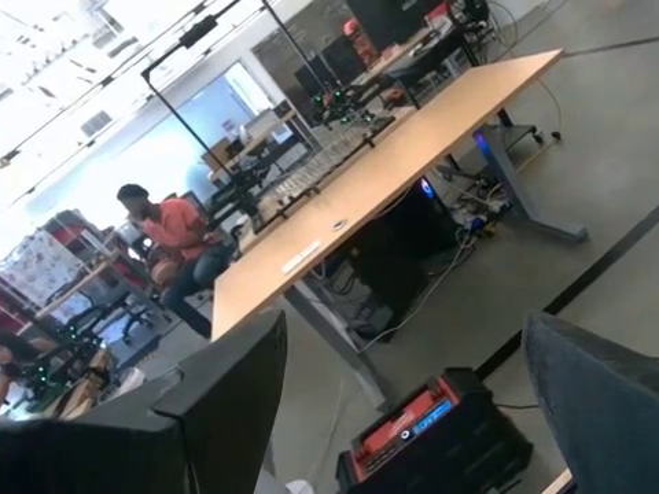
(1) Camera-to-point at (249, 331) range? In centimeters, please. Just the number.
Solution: 9
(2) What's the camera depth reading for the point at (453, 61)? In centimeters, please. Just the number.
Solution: 278
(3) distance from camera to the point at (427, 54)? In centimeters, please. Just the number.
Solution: 256
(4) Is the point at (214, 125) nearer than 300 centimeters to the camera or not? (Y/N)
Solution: N.
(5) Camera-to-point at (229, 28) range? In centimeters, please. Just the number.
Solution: 395
